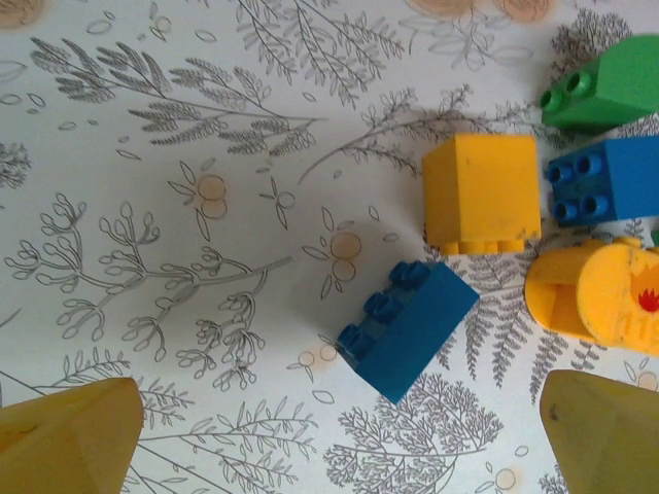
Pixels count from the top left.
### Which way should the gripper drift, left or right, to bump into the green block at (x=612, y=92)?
Right.

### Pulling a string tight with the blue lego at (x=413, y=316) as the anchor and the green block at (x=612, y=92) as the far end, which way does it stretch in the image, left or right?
Right.

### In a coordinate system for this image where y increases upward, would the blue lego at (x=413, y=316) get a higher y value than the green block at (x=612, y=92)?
No.

